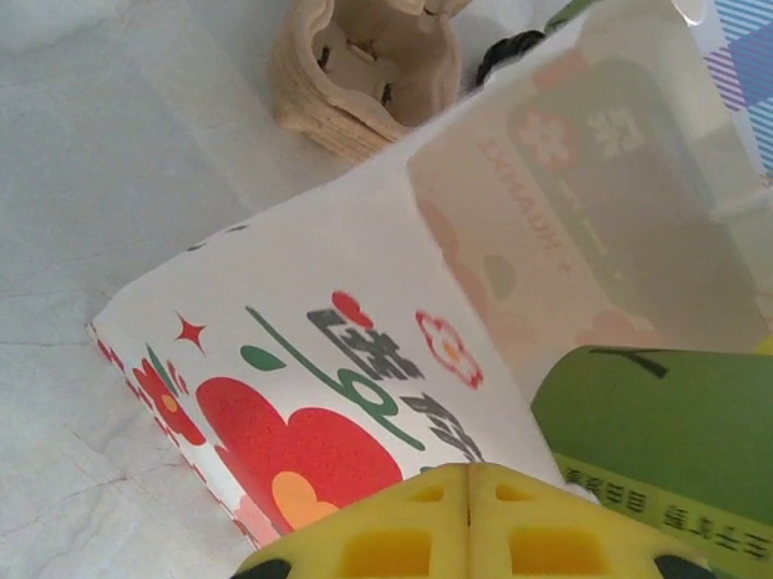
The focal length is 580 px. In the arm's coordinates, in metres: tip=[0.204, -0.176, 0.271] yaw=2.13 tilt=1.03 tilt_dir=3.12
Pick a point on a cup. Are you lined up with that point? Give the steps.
Cup: pixel (708, 436)
Going straight down, the gripper lands at: (104, 488)
Gap right in the picture ≈ 0.064 m
Gap up in the picture ≈ 0.011 m
Picture right, in the arm's axes = (cos(yaw), sin(yaw)) = (cos(2.13), sin(2.13)) = (-0.531, 0.848)
Picture up, in the arm's axes = (-sin(yaw), cos(yaw)) = (-0.848, -0.531)
Move = gap right · picture right + gap up · picture up = 0.064 · (-0.531, 0.848) + 0.011 · (-0.848, -0.531) = (-0.043, 0.048) m
Target = tip + move = (0.204, -0.176) + (-0.043, 0.048) = (0.161, -0.128) m
Distance to move = √((-0.043)² + 0.048²) = 0.064 m
Lined up (within 0.02 m)? 0.064 ≥ 0.02, so no
